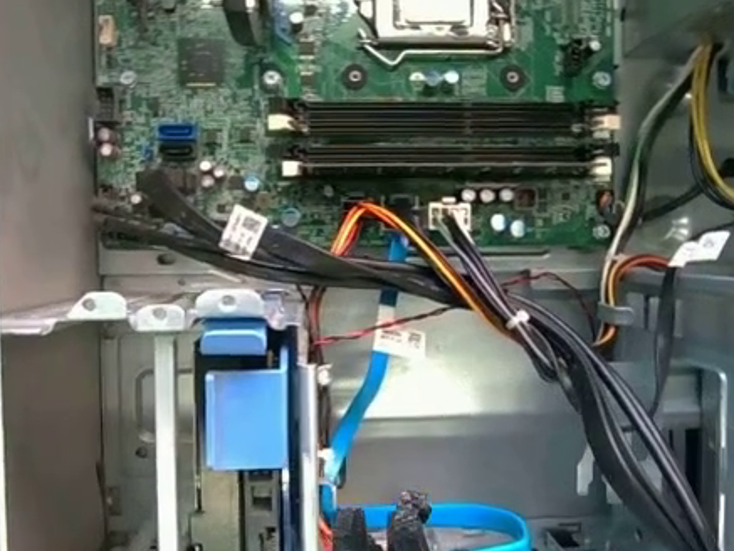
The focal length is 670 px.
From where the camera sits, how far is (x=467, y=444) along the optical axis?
0.34 meters

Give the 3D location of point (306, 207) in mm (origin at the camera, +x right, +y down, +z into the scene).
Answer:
(-28, -32, 310)

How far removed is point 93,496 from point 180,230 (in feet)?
0.44

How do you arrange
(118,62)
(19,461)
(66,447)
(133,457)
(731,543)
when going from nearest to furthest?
1. (731,543)
2. (19,461)
3. (66,447)
4. (118,62)
5. (133,457)

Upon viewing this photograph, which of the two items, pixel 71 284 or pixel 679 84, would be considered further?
pixel 679 84

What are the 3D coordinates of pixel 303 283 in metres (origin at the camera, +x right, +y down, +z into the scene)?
(-0.025, 0.003, 0.255)

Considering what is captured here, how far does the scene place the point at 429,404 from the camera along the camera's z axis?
0.34 meters

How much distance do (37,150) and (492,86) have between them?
20.2 cm

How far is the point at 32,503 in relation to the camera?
22.9 centimetres

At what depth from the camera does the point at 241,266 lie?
9.89 inches

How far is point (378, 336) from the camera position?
27.3cm

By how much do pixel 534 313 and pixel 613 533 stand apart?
0.14 metres

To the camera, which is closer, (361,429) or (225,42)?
(225,42)

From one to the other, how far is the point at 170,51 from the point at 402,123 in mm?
112

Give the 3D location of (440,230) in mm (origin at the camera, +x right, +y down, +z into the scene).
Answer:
(31, -19, 287)

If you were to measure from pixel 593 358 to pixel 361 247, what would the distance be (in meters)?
0.11

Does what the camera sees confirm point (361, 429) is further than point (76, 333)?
Yes

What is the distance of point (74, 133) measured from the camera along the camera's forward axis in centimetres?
27.6

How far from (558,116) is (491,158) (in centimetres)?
3.8

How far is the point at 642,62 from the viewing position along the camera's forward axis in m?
0.34

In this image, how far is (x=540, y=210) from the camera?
0.32m

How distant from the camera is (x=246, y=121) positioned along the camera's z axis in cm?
30.7

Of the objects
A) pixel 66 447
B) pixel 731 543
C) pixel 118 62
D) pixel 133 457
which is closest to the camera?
pixel 731 543
